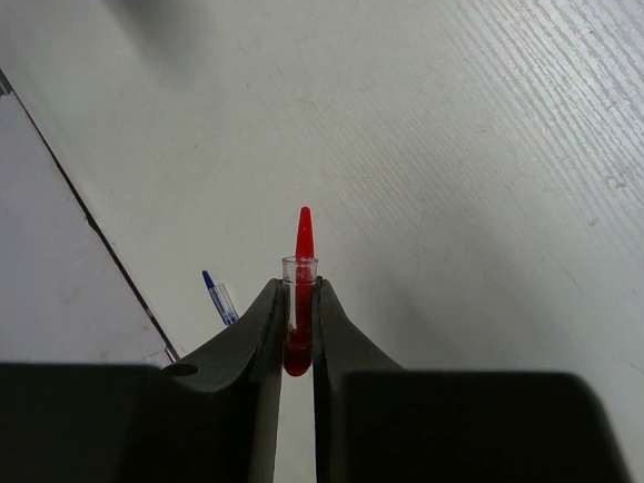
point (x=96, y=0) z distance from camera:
34.7 centimeters.
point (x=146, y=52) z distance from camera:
33.5 centimeters.
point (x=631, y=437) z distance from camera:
24.0 centimeters.
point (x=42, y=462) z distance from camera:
3.0 centimeters.
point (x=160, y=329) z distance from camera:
38.0 centimeters.
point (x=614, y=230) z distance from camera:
22.8 centimeters.
